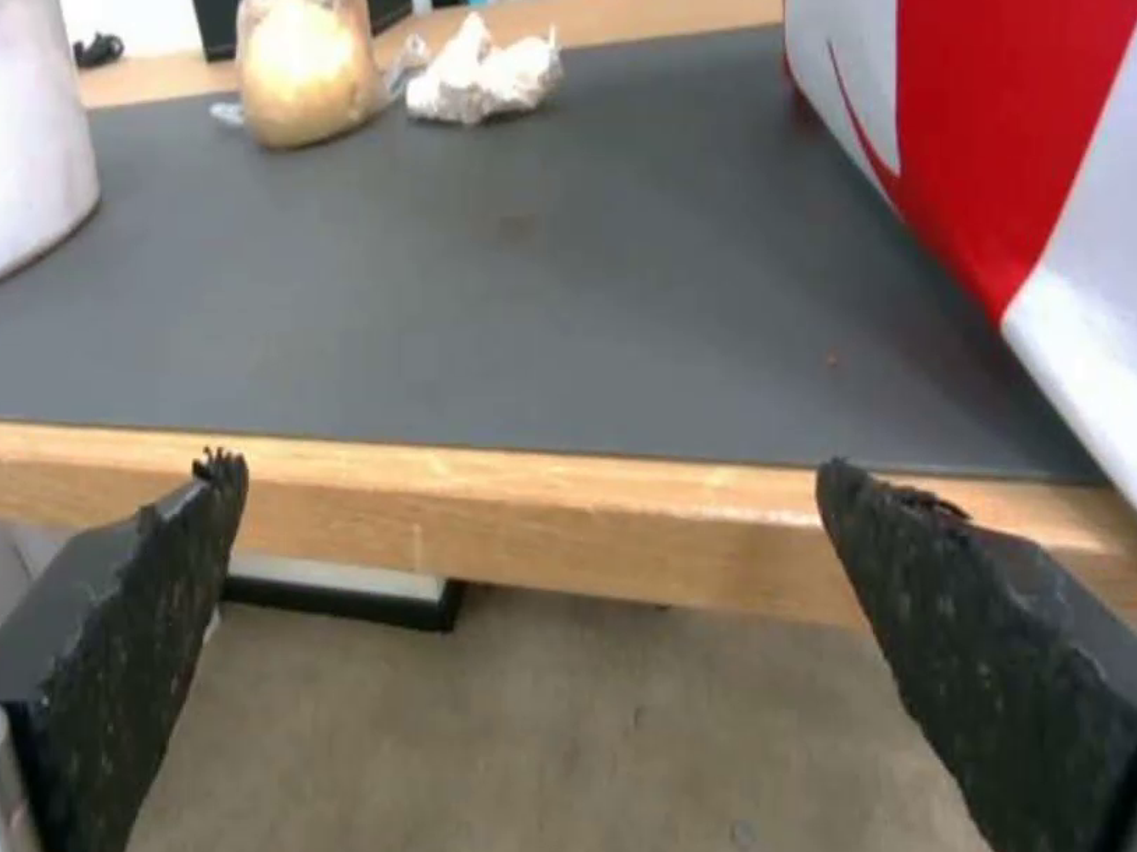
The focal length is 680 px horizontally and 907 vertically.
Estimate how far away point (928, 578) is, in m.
0.10
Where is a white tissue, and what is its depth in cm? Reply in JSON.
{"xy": [478, 80], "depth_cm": 37.5}
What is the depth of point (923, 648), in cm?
9.5
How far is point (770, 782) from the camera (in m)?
0.92
